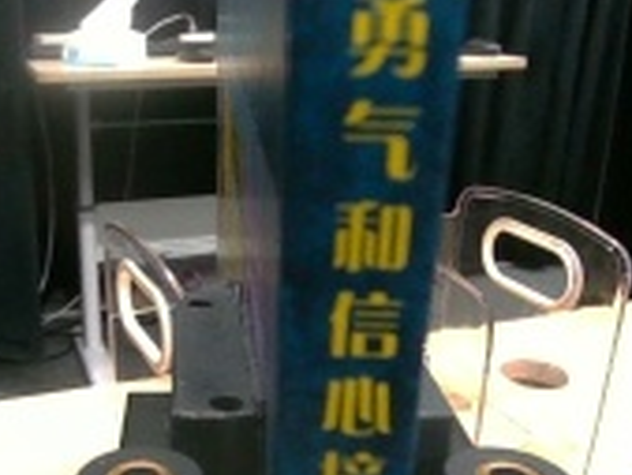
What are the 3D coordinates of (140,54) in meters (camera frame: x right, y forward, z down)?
(-0.331, 1.518, -0.341)

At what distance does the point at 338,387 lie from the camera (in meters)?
0.062

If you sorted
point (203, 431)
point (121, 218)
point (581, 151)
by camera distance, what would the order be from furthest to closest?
point (581, 151), point (121, 218), point (203, 431)

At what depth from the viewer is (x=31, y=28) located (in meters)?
1.721

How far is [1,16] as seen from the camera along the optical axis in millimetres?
1502

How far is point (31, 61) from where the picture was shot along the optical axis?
149.2cm

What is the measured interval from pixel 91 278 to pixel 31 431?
1.428 metres

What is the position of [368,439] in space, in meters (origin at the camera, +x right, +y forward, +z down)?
(0.004, 0.063, 0.016)

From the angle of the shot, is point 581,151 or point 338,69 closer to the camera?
point 338,69

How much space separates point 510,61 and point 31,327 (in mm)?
1165

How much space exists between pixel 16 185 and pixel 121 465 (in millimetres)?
1648

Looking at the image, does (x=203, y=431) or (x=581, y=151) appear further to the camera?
(x=581, y=151)

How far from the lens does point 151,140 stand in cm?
205.0

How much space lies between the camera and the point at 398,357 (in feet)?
0.202

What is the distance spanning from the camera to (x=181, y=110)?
206.2cm

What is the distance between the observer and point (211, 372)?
3.54 inches

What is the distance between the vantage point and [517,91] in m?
2.628

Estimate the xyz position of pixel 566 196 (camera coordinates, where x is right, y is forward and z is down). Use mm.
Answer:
(799, 2805, -126)

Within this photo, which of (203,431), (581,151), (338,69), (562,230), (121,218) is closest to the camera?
(338,69)

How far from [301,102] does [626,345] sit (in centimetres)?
67.2

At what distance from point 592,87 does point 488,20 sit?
1.412 feet

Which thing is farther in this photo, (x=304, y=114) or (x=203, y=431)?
(x=203, y=431)

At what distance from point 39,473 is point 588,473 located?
0.324 meters
